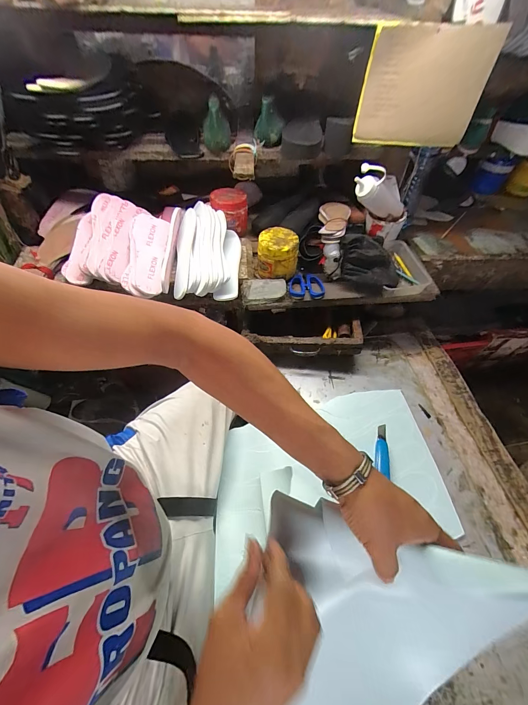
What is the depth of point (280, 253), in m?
0.660
